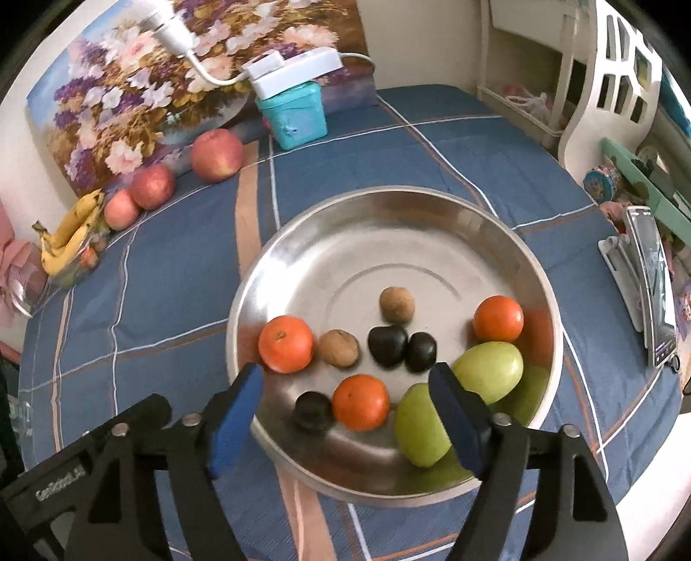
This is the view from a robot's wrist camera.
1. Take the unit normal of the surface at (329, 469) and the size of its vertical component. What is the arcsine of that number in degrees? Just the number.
27
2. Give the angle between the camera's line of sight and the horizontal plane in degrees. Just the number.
59
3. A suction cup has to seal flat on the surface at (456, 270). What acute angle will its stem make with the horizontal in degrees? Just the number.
82
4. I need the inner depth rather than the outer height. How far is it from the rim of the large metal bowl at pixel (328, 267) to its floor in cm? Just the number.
3.2
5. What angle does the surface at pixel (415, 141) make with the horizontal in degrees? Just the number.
0
